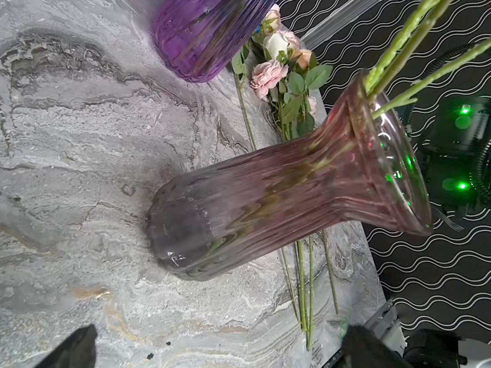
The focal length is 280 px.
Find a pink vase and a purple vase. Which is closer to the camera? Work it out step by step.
Pink vase: at (236, 208), depth ≈ 20.8 cm
Purple vase: at (211, 15), depth ≈ 32.5 cm
Comparison: 20.8 < 32.5
Closer: pink vase
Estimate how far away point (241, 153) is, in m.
0.425
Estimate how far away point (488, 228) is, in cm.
56.5
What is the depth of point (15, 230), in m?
0.197
